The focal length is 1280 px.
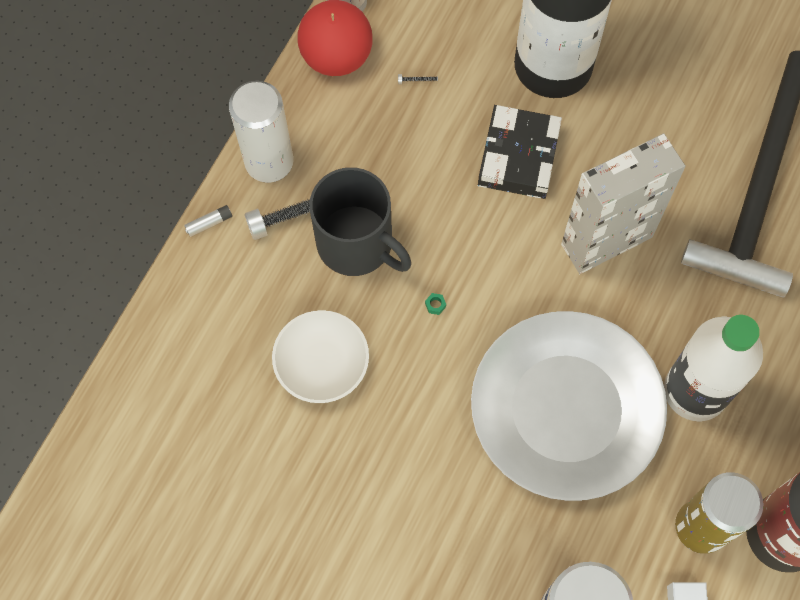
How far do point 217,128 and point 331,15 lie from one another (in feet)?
2.713

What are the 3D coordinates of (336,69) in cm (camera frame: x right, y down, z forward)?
(-6.8, -24.8, 137.9)

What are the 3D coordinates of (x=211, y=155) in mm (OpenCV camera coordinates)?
(-313, -240, 2129)

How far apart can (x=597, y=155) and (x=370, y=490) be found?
43.8 cm

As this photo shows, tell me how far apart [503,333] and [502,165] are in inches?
7.27

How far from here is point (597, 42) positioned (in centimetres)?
133.5

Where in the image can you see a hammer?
(756, 201)

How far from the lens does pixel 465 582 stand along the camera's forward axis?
4.056 feet

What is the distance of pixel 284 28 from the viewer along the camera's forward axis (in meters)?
2.209

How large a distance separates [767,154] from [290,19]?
1.084m

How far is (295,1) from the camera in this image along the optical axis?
2227 mm

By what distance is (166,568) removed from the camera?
1.243 metres

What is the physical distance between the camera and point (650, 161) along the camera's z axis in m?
1.191

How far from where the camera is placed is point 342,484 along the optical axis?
49.97 inches

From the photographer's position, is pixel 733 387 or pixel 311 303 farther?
pixel 311 303

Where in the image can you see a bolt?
[262, 222]

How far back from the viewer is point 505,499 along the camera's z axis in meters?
1.263

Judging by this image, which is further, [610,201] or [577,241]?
[577,241]

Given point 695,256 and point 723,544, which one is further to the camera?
point 695,256
